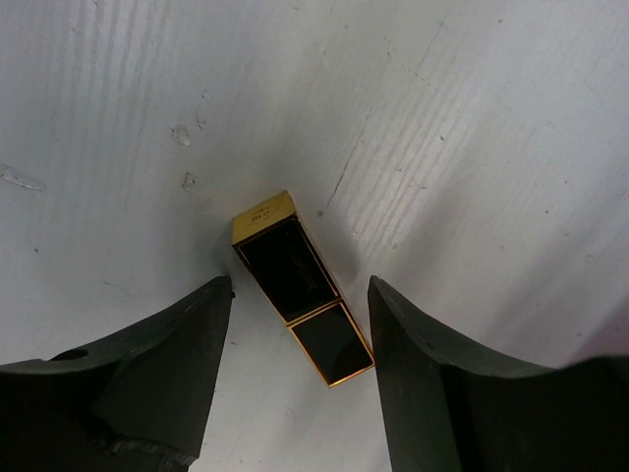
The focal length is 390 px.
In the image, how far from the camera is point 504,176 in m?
0.151

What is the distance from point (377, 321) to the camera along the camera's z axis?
0.403 ft

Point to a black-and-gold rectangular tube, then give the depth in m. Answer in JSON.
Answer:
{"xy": [305, 306], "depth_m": 0.134}

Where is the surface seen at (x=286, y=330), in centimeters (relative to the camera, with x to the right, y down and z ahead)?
(-1.2, 3.8, 16.5)

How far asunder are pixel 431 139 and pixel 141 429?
124mm

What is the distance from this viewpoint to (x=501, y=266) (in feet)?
0.559

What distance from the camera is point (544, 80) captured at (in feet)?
0.450

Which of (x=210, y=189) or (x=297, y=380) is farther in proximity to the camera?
(x=297, y=380)

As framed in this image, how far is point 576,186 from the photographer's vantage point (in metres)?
0.159

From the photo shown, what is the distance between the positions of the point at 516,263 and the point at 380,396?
0.096 meters

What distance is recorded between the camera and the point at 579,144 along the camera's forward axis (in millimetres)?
151

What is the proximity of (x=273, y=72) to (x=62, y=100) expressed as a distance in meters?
0.064

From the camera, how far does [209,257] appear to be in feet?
0.471

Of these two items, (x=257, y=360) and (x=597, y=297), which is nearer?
(x=257, y=360)

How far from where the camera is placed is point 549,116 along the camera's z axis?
144 mm

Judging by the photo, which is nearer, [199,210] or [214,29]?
[214,29]

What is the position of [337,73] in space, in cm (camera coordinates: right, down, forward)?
(0.7, -5.5, 12.4)
